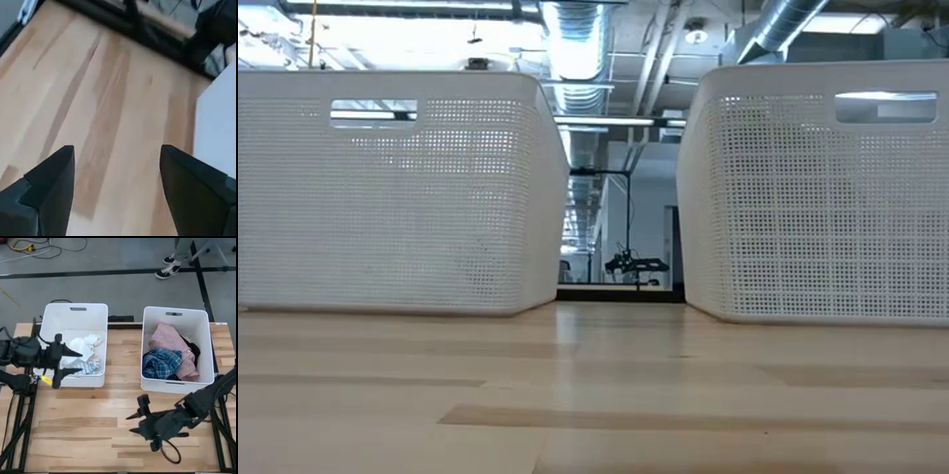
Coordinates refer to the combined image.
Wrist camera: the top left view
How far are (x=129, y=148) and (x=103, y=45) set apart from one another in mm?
238

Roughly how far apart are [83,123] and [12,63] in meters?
0.160

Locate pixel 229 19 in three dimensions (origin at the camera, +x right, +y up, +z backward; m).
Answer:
(0.212, 0.189, -0.503)

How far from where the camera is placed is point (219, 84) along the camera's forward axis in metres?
0.497

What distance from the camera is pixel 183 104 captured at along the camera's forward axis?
0.543 m

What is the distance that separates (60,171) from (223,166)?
1.153ft

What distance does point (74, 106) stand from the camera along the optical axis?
423 millimetres

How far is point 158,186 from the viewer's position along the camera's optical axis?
0.414 metres

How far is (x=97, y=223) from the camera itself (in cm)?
34.0

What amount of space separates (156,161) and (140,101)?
4.74 inches

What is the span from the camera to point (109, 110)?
45.0cm

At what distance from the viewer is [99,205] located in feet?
1.163

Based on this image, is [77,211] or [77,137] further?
[77,137]

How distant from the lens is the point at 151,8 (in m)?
0.683

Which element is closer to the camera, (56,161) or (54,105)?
(56,161)

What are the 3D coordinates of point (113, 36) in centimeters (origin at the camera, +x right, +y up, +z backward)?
(-1.1, 18.5, -56.6)

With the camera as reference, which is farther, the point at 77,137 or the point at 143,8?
the point at 143,8
